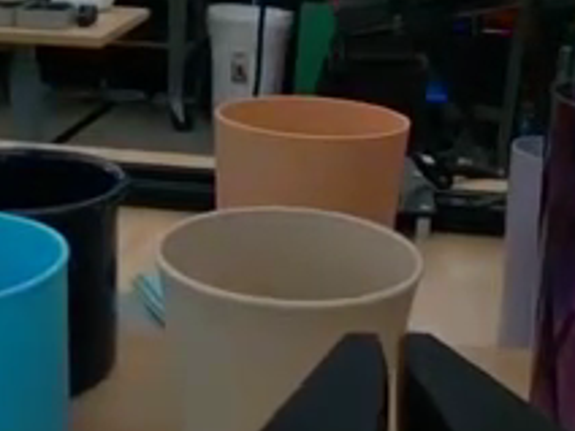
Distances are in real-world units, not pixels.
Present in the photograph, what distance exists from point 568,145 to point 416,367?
7.56 inches

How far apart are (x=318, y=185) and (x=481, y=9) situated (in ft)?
0.79

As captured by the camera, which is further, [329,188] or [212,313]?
[329,188]

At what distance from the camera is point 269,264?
310 mm

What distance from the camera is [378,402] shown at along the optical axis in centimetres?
8.4

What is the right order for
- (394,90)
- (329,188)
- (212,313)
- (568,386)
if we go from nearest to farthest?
(212,313), (568,386), (329,188), (394,90)

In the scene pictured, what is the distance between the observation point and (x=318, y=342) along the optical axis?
24.1 centimetres

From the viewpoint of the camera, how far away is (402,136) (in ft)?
1.12

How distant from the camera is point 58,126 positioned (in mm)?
4813

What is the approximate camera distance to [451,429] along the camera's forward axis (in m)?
0.08

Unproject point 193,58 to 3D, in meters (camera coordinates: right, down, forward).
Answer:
(-0.564, -0.958, 5.408)

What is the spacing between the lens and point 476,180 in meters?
0.93

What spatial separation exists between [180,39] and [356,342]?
5.30 metres

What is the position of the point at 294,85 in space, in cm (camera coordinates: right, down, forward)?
(4.1, -69.0, 469.2)

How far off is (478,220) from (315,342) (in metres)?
0.57

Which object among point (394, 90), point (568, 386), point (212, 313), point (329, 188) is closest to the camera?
point (212, 313)

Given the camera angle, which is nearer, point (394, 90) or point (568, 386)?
point (568, 386)

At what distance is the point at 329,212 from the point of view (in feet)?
1.01

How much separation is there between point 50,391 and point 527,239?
1.070ft

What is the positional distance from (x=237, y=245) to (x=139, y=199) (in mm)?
505

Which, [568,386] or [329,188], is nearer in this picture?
[568,386]

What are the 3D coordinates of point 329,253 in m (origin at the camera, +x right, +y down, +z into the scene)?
(0.015, 0.013, 0.307)

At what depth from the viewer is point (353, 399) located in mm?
84
